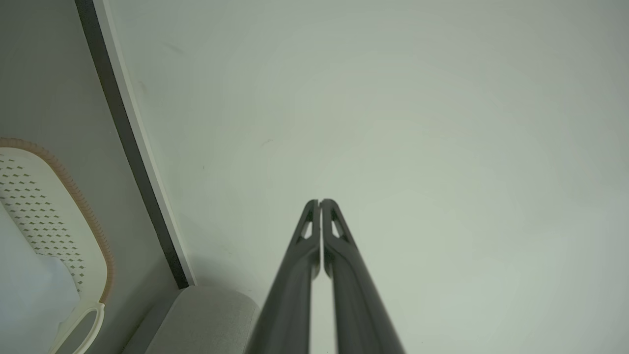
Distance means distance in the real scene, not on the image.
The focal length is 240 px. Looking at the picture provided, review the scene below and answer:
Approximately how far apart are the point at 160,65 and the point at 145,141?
0.628 ft

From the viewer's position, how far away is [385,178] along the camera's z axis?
0.635m

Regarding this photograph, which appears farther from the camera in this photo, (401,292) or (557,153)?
(401,292)

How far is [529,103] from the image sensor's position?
534mm

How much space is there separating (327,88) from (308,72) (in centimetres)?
5.3

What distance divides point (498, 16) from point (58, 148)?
90.2 centimetres

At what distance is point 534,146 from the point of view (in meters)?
0.581

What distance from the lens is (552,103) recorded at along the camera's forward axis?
53.0 cm

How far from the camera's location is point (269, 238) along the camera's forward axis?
73.8 centimetres

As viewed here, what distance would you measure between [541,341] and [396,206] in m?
1.030

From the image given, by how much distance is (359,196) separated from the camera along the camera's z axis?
66.4cm

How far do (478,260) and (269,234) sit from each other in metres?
0.680

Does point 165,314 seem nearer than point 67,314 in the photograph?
No

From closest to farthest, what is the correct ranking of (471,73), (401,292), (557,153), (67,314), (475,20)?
(67,314) < (475,20) < (471,73) < (557,153) < (401,292)

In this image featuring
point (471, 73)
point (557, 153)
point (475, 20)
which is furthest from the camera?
point (557, 153)

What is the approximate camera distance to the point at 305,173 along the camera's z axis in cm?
63.2

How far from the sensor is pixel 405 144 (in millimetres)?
590

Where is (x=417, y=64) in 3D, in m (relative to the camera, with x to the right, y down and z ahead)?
(0.219, -0.265, 0.506)

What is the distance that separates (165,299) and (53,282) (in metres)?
0.351

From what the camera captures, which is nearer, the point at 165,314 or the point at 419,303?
the point at 165,314

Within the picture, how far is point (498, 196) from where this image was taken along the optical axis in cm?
65.1

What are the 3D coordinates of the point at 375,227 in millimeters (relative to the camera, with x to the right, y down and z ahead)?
(179, 118, 711)

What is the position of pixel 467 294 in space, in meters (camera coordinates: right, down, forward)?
(0.547, 0.384, 0.843)
